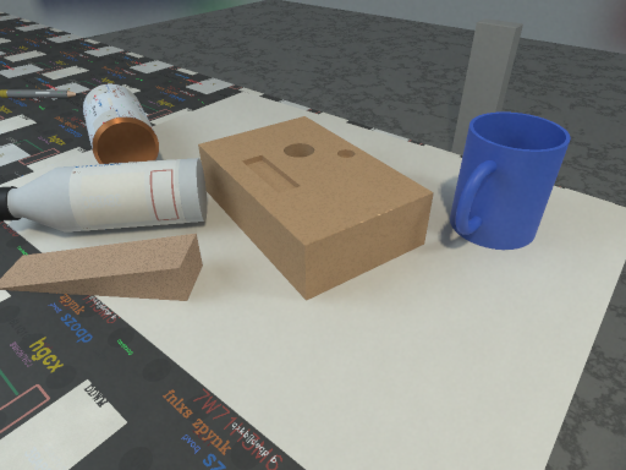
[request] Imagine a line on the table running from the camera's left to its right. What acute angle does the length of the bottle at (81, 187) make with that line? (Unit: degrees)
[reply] 7°
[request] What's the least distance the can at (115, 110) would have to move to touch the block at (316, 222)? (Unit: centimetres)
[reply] 7.2 cm
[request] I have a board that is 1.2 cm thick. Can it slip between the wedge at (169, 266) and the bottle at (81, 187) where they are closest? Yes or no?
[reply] yes
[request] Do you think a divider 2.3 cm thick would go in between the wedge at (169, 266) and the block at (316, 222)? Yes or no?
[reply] yes
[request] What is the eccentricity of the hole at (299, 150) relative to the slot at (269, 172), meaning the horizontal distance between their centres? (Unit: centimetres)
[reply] 4.9 cm
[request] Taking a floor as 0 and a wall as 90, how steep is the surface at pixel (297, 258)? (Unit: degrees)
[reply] 90°
